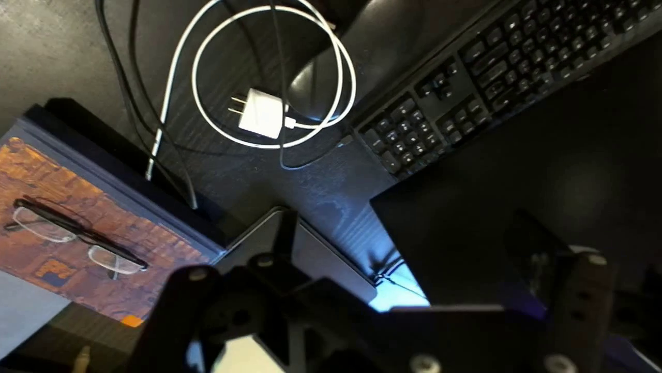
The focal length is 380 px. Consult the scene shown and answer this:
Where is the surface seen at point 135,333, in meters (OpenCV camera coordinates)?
(-0.285, 0.211, 0.546)

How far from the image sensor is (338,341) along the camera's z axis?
0.08 m

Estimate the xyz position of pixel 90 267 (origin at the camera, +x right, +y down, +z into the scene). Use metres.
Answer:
(-0.262, 0.086, 0.410)

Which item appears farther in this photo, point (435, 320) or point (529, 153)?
point (529, 153)

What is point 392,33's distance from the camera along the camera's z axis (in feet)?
1.27

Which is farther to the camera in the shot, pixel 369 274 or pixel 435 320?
pixel 369 274

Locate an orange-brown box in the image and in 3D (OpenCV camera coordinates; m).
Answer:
(130, 228), at (-0.214, 0.044, 0.399)

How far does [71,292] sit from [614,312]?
49.2 cm

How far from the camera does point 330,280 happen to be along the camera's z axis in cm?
9.7

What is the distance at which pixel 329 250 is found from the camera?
564 mm

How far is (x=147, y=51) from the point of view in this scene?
37.0cm

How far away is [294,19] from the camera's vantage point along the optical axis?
0.39 meters

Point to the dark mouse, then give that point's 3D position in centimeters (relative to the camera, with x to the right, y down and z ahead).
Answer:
(310, 90), at (-2.4, -10.3, 40.2)

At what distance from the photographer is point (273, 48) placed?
15.75 inches

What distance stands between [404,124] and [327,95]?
0.11 metres

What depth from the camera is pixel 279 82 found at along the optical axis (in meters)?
0.42

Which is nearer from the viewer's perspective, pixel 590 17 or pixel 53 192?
pixel 53 192

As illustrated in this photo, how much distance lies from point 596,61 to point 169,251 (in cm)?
56.6

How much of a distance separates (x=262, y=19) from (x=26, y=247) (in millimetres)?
329

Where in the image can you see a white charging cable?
(170, 82)

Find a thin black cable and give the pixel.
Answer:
(116, 62)
